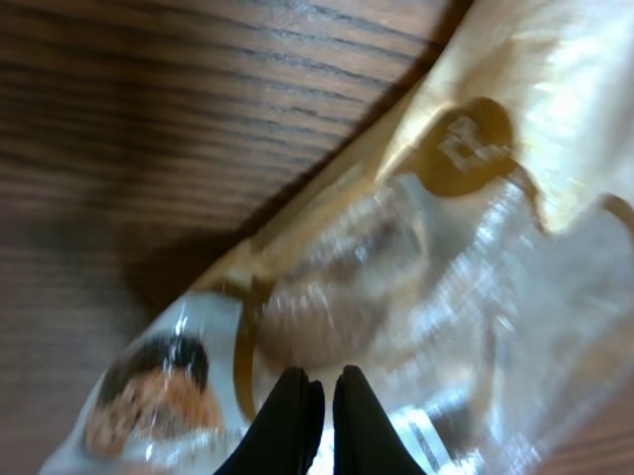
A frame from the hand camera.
Operator: distance the spot at 526,318 and the spot at 362,191
In centimeters, please. A rough figure will do.
Robot: 8
Operator: Please report the distance between the lens and the spot at 526,318. In centimeters, please. A rough figure will do.
Robot: 14
Operator: Give me the direct distance from the spot at 11,120 to the spot at 370,182. In centimeters, please. A rough figure will do.
Robot: 8
Operator: Tell me if the spot at 11,120 is farther away than the spot at 198,259. (Y/N)
Robot: N.
